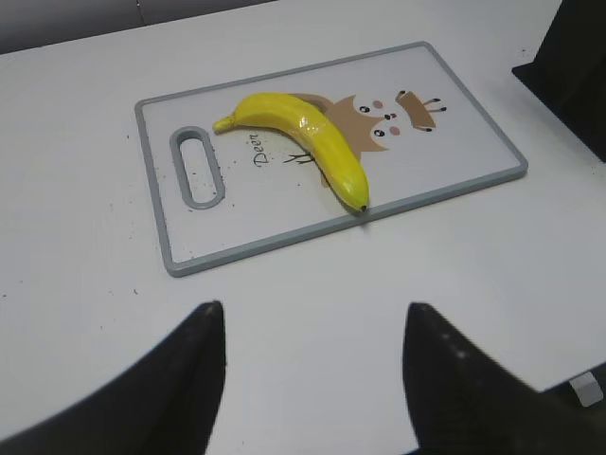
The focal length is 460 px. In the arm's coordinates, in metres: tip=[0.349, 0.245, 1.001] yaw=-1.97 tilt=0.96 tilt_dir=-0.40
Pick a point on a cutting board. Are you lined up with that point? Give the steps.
Cutting board: at (240, 193)
Spot straight below the gripper: (306, 452)
Error right in the picture ≈ -0.063 m
Error up in the picture ≈ 0.213 m
Picture right, in the arm's axes = (cos(yaw), sin(yaw)) = (cos(-1.97), sin(-1.97)) = (-0.389, -0.921)
Picture up, in the arm's axes = (-sin(yaw), cos(yaw)) = (0.921, -0.389)
Move = error right · picture right + error up · picture up = -0.063 · (-0.389, -0.921) + 0.213 · (0.921, -0.389) = (0.221, -0.025) m
Goal = tip + move = (0.349, 0.245) + (0.221, -0.025) = (0.570, 0.220) m
Distance to move = √(0.221² + (-0.025)²) = 0.222 m
Lined up (within 0.02 m)? 0.222 ≥ 0.02, so no
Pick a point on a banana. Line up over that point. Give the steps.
Banana: at (285, 113)
Spot straight below the gripper: (306, 452)
Error right in the picture ≈ -0.023 m
Error up in the picture ≈ 0.292 m
Picture right, in the arm's axes = (cos(yaw), sin(yaw)) = (cos(-1.97), sin(-1.97)) = (-0.389, -0.921)
Picture up, in the arm's axes = (-sin(yaw), cos(yaw)) = (0.921, -0.389)
Move = error right · picture right + error up · picture up = -0.023 · (-0.389, -0.921) + 0.292 · (0.921, -0.389) = (0.278, -0.092) m
Goal = tip + move = (0.349, 0.245) + (0.278, -0.092) = (0.627, 0.153) m
Distance to move = √(0.278² + (-0.092)²) = 0.293 m
Lined up already (within 0.02 m)? 0.293 ≥ 0.02, so no
